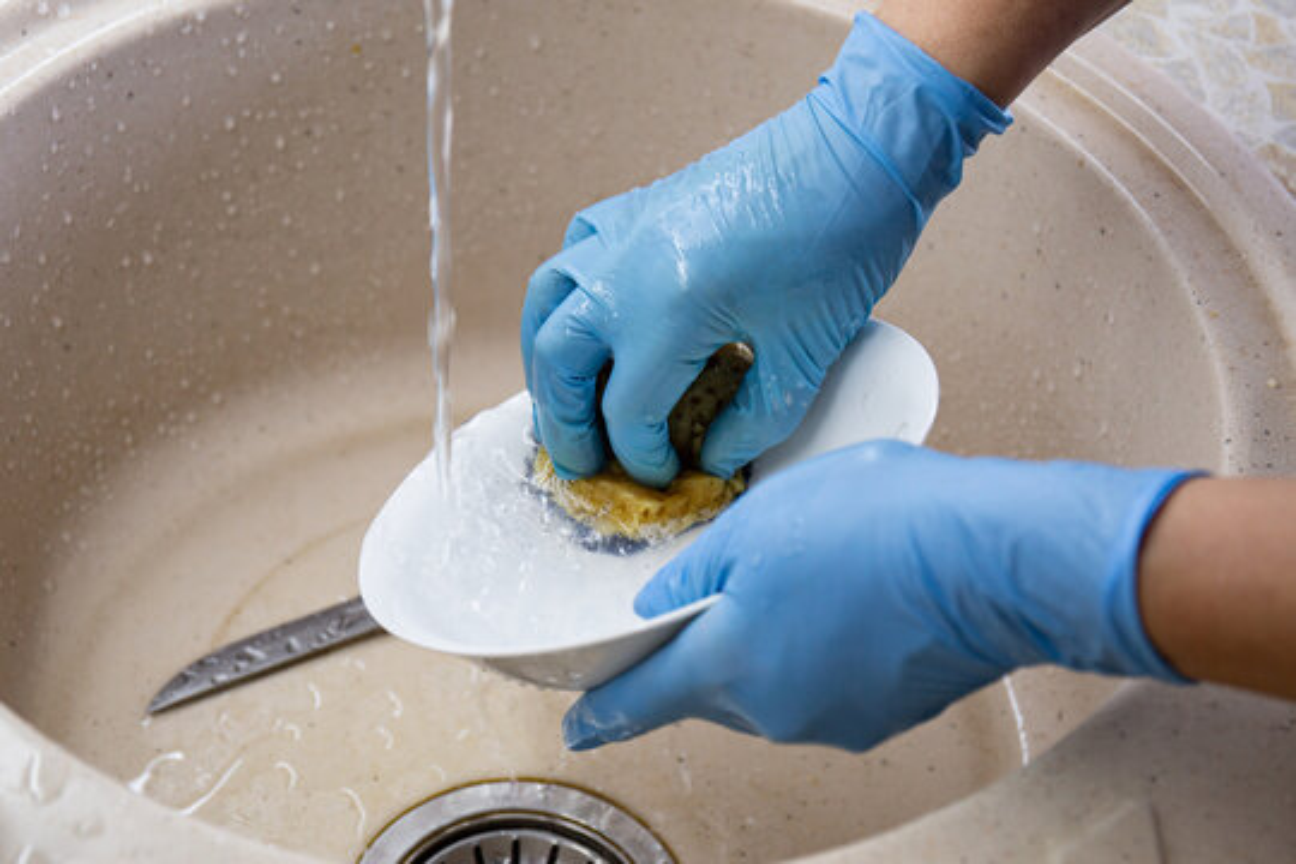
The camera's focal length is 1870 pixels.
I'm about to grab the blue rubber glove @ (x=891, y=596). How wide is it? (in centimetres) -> 8 cm
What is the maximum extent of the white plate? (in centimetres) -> 21 cm
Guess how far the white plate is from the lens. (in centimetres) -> 66 cm
